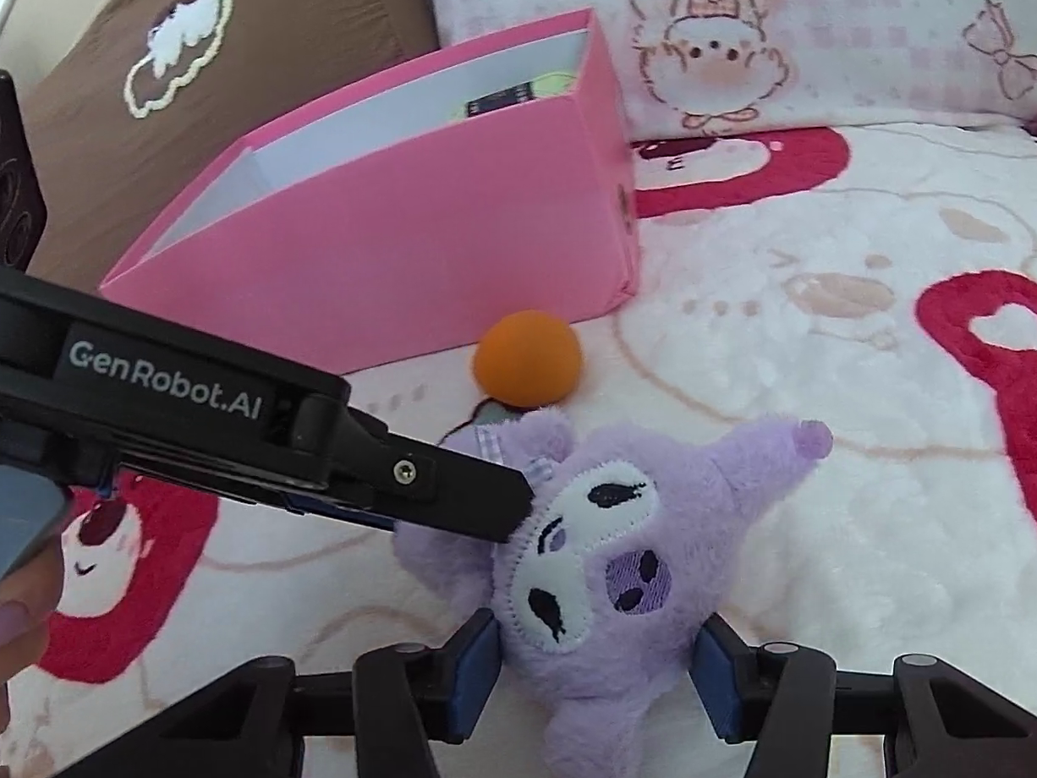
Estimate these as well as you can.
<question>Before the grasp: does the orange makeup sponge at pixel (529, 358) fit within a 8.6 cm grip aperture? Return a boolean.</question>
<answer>true</answer>
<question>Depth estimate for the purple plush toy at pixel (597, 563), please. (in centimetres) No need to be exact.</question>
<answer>13 cm</answer>
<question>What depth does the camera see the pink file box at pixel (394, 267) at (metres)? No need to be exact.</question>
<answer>0.26 m</answer>
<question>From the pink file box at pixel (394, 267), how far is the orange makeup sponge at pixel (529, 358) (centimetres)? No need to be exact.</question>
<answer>9 cm</answer>
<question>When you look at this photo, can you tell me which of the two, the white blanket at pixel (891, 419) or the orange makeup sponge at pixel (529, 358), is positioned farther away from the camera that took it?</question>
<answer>the orange makeup sponge</answer>
